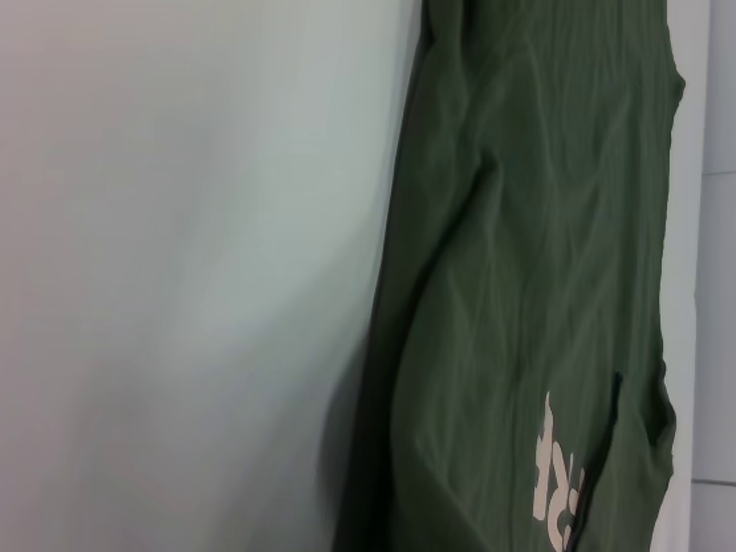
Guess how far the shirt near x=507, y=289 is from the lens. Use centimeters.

31.2

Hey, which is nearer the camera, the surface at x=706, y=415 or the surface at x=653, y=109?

surface at x=653, y=109

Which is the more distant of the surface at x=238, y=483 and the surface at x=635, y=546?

surface at x=635, y=546

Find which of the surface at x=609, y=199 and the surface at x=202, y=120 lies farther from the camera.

surface at x=609, y=199

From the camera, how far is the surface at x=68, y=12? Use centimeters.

13.3

